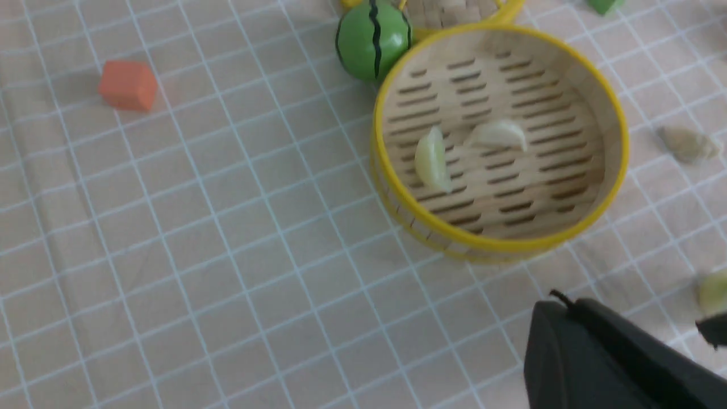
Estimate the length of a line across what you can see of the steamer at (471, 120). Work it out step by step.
True size ≈ 21.2 cm
Endpoints: (403, 56), (586, 228)
Size in pixels = √((586 − 403)² + (228 − 56)²) = 251 px
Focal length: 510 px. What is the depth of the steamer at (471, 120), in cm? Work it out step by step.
Distance from the camera = focal length × true size ÷ size in pixels = 510 × 21.2 ÷ 251 = 43.1 cm
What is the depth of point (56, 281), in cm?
44.6
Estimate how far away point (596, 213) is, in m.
0.423
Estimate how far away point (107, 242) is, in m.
0.458
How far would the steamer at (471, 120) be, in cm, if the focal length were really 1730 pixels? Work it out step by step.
Distance from the camera = focal length × true size ÷ size in pixels = 1730 × 21.2 ÷ 251 = 146.1 cm
